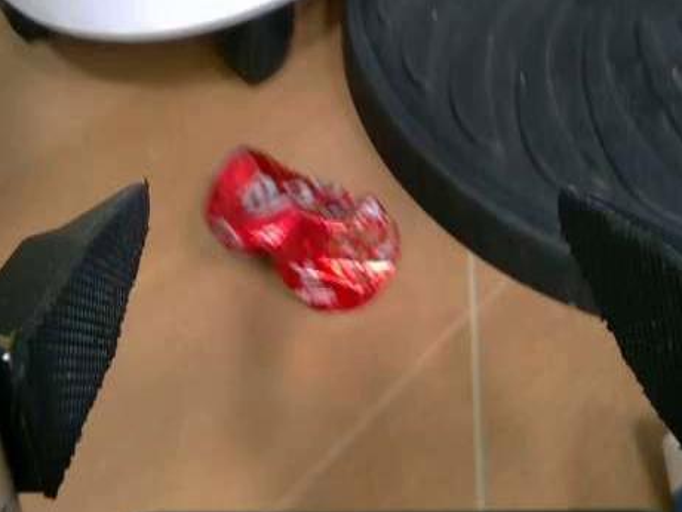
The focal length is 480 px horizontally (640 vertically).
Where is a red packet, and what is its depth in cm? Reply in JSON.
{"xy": [304, 233], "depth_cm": 27.3}
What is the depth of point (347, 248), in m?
0.279
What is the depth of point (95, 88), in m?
0.401
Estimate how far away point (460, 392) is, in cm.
26.2
